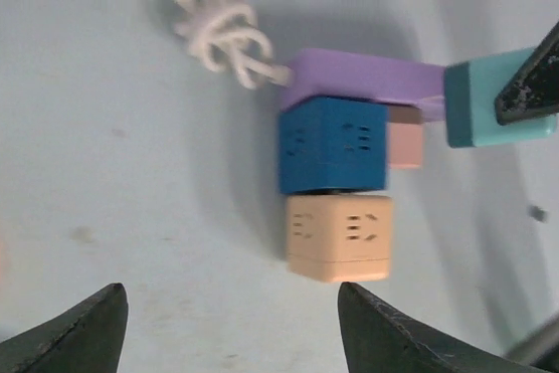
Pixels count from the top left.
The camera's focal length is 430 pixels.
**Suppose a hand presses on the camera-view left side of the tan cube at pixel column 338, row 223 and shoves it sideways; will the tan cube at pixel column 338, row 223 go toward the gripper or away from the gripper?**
away from the gripper

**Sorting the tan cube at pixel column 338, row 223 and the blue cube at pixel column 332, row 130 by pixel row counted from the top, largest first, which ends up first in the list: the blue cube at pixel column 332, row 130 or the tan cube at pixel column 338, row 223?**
the tan cube

